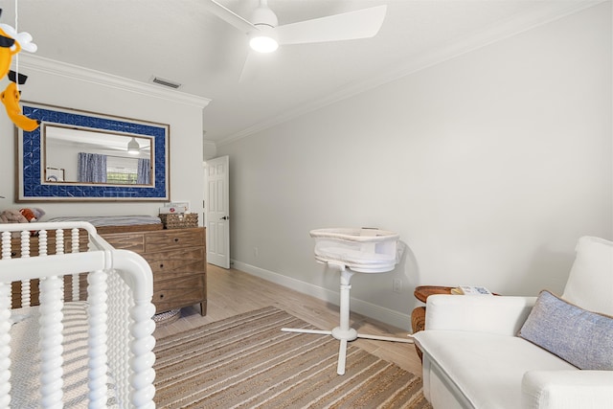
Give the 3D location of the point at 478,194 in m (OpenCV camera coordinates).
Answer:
(1.24, -0.07, 2.12)

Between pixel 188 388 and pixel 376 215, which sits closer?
pixel 188 388

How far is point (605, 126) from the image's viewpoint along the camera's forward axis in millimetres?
1629

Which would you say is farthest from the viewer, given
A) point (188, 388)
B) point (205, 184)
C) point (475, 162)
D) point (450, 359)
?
point (205, 184)

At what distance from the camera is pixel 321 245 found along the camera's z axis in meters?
2.36

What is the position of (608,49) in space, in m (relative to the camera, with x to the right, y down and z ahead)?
(1.67, -0.86, 1.63)

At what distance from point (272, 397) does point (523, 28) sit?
9.11 ft

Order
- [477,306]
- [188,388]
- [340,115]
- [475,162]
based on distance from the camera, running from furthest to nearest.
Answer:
[340,115], [475,162], [188,388], [477,306]

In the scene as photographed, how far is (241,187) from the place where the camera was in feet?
15.3

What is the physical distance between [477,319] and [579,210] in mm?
961

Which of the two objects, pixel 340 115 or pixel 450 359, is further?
pixel 340 115

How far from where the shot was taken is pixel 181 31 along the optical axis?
200 cm

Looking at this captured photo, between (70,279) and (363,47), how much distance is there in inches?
110

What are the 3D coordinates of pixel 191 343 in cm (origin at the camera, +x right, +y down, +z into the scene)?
(-91, 109, 231)

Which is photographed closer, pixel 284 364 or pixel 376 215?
pixel 284 364

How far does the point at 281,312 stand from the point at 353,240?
1.29 m

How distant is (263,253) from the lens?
4258 millimetres

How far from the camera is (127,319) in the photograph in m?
0.76

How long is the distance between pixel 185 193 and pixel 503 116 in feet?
9.72

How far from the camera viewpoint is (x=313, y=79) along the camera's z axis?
2.78 metres

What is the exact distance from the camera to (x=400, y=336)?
2441 millimetres

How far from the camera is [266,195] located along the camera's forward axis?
164 inches

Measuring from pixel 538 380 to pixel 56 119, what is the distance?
345 centimetres
